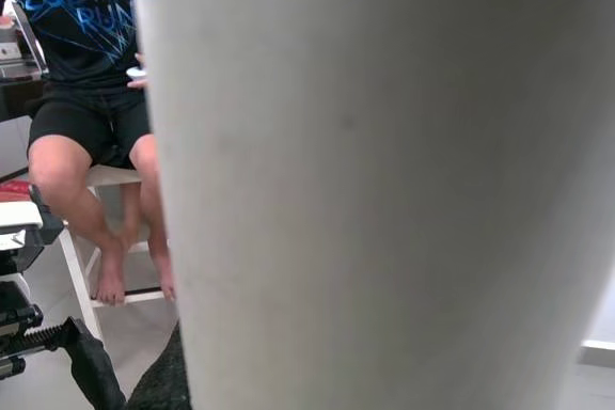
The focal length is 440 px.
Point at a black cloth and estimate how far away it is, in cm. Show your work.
Position in the image: (108, 120)
Edges: (89, 154), (90, 91)
Size in pixels = √((90 - 89)² + (154 - 91)²) = 63 px
True size ≈ 15.2 cm
Depth = focal length × true size / size in pixels = 440 × 15.2 / 63 = 106.2 cm
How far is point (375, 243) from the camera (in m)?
0.051
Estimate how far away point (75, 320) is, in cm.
28.3
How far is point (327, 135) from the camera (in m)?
0.049
